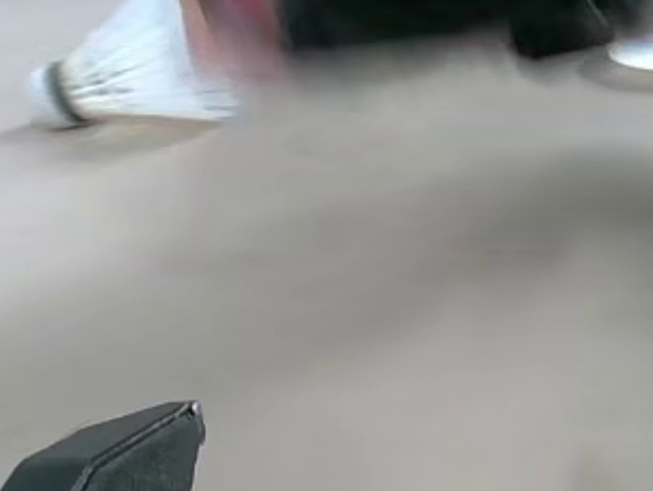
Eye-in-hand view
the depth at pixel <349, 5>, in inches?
~6.7 inches
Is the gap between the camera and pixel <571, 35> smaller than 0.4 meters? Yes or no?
yes
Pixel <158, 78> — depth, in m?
~0.372 meters
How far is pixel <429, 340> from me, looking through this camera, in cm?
~19.6 centimeters
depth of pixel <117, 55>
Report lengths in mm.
~375 millimeters
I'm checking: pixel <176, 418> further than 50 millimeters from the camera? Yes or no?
yes
